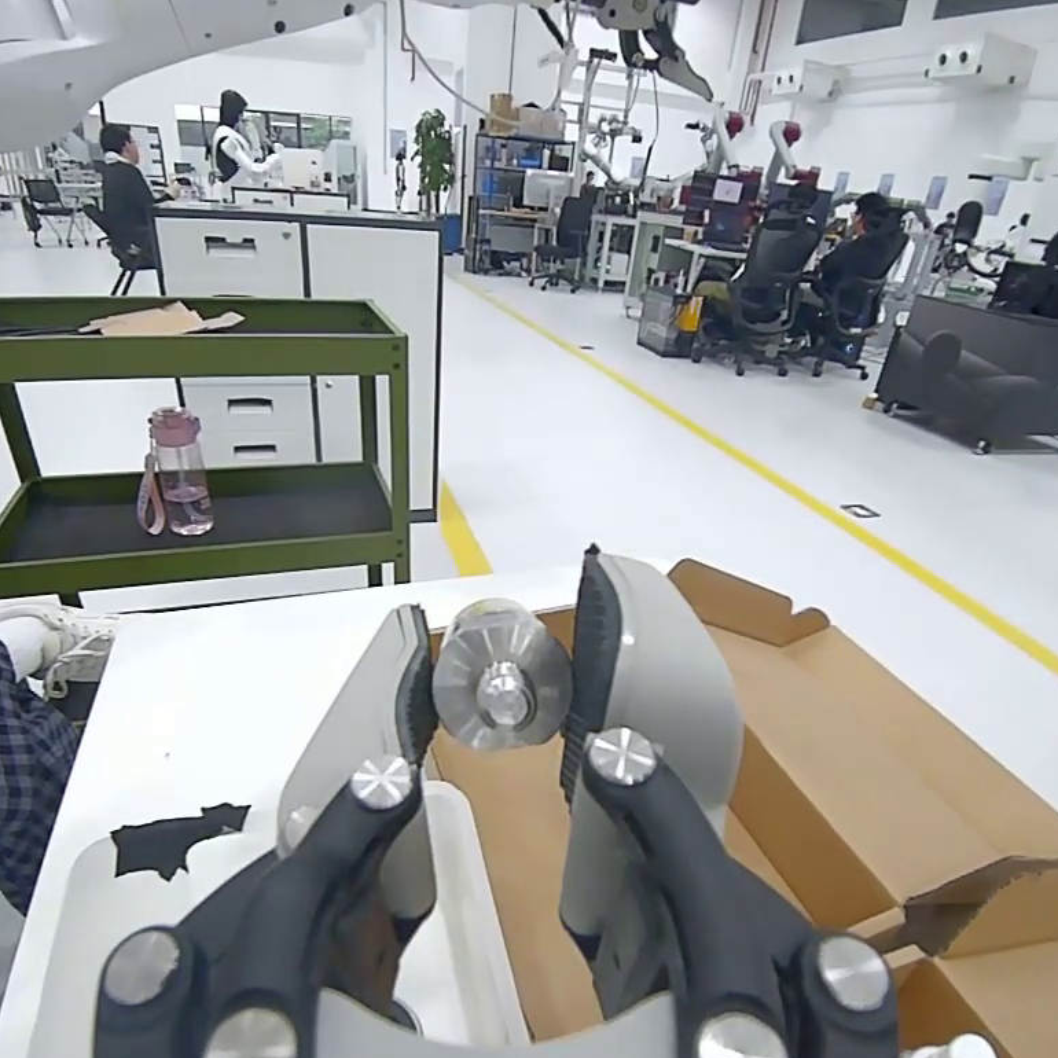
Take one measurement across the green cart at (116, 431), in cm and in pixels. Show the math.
Physical size ≈ 46.1 cm
Endpoints: (108, 299), (127, 585)
Size in the image = √((127 - 108)² + (585 - 299)²) = 287 px
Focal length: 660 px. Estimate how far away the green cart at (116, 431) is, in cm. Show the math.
Distance from the camera = focal length · physical size / size in the image = 660 · 46.1 / 287 = 106.0 cm
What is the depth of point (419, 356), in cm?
194.0
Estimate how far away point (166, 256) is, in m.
1.585
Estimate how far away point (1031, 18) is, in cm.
475.2
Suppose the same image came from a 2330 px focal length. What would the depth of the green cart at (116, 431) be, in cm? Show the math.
Distance from the camera = focal length · physical size / size in the image = 2330 · 46.1 / 287 = 374.3 cm
